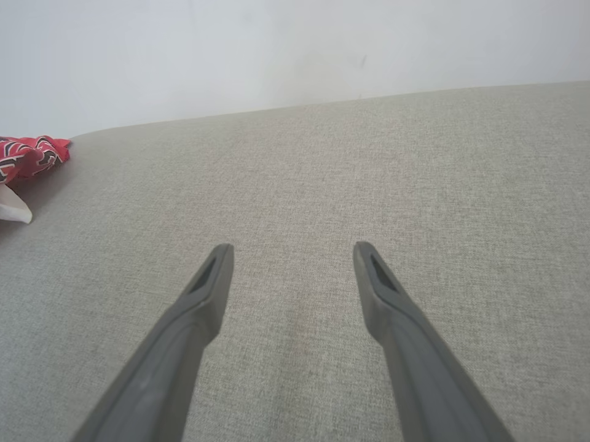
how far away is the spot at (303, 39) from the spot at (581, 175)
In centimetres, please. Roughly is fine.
~44 centimetres
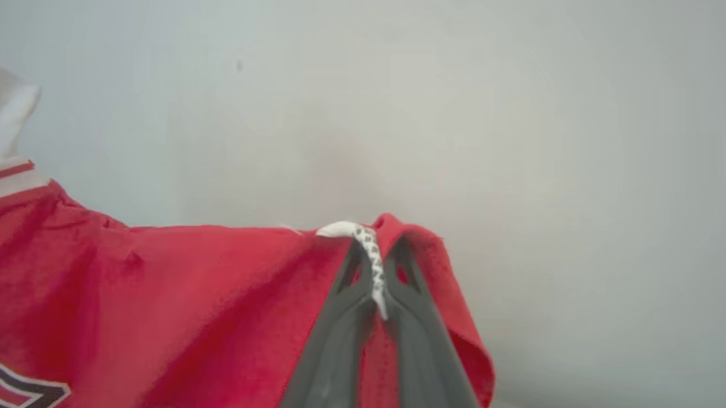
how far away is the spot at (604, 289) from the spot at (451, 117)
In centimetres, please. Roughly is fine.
~23 centimetres
